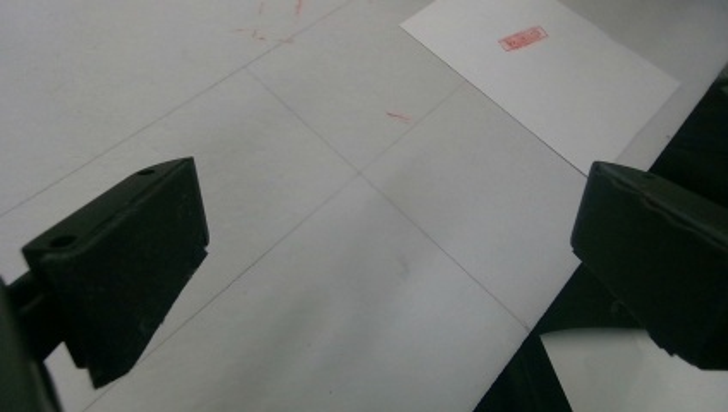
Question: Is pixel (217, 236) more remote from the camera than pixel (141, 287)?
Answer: Yes

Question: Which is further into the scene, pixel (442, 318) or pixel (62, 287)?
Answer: Pixel (442, 318)

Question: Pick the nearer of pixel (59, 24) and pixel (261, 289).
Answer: Pixel (261, 289)

